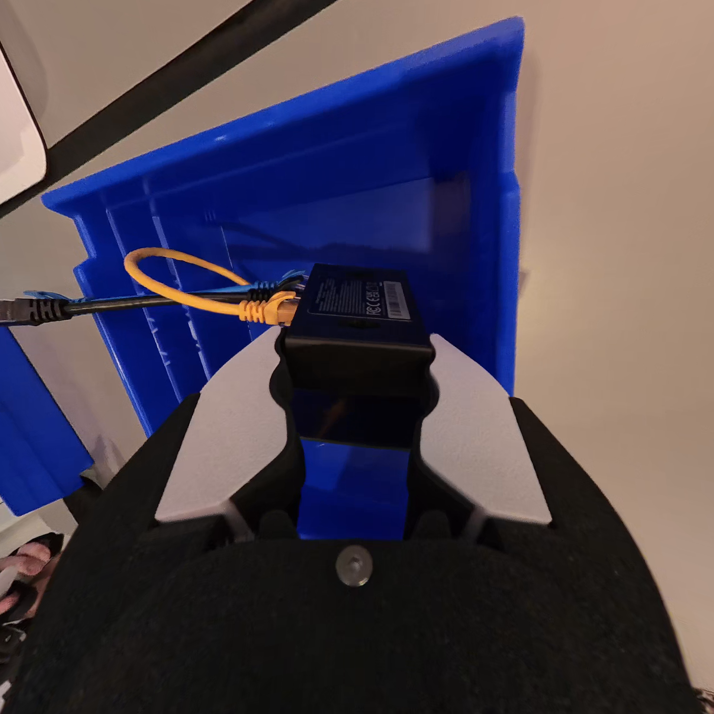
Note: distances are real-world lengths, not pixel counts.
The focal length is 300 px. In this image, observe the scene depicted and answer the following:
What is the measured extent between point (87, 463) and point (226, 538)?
1.951 ft

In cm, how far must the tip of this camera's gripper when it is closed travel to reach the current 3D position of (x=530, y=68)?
15.3

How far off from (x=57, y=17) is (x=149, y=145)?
0.104m

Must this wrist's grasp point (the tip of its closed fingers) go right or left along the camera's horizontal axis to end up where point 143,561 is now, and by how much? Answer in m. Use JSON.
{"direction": "left", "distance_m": 0.036}

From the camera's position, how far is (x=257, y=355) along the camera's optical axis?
10.5 centimetres

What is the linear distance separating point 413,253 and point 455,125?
82mm

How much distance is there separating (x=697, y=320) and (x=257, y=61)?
0.290 metres

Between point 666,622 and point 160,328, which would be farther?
point 160,328

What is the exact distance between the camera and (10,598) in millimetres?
324

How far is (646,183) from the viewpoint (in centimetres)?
14.4

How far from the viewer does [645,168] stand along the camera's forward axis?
0.467 feet

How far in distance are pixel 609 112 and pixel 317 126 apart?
0.462 ft

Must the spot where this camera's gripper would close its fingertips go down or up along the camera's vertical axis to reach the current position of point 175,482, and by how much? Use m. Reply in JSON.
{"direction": "down", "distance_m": 0.037}

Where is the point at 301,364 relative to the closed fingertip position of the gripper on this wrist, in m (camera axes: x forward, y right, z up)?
(-0.030, -0.020, -0.013)

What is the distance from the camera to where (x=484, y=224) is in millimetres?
119

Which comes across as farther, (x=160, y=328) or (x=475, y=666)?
(x=160, y=328)

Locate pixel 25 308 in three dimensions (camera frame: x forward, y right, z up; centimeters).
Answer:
(15.0, -16.6, 2.4)

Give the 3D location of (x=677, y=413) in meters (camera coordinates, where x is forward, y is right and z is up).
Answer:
(0.174, 0.186, -0.033)

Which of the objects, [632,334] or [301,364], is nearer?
[301,364]

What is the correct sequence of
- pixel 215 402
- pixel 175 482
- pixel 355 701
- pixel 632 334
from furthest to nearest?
pixel 632 334, pixel 215 402, pixel 175 482, pixel 355 701

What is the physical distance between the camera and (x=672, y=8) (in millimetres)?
123

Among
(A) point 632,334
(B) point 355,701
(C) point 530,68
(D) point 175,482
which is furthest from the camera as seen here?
(A) point 632,334

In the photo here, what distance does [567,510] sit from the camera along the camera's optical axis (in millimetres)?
61

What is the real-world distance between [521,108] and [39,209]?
436mm

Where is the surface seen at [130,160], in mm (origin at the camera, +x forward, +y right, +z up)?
(123, -93, 81)

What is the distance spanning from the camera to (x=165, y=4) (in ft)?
0.627

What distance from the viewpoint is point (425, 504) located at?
0.072 metres
